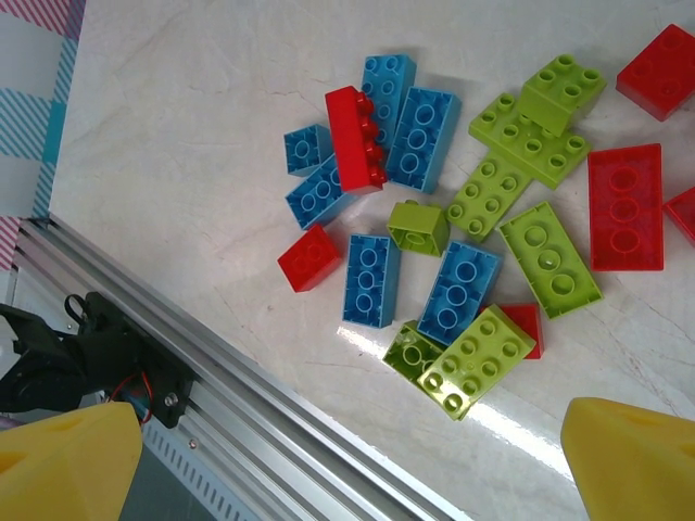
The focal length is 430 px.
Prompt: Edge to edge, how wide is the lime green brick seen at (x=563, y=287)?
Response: 0.031 metres.

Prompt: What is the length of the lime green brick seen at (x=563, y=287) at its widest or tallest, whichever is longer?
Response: 0.063 metres.

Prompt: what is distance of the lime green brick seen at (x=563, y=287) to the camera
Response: 0.247 metres.

